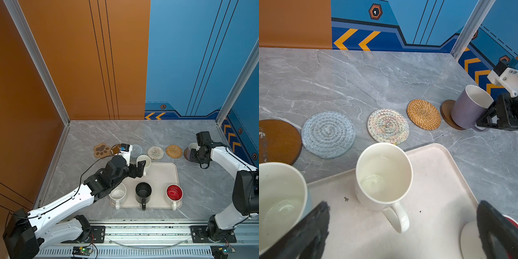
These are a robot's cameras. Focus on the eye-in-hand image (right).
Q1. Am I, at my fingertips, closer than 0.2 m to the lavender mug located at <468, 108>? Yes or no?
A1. no

